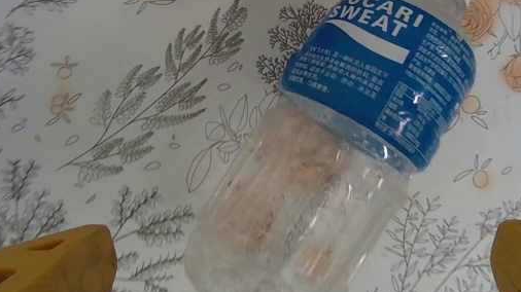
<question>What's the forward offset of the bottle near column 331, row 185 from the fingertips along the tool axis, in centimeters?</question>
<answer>roughly 3.7 cm</answer>
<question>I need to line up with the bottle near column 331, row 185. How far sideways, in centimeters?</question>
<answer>right by 0.9 cm</answer>
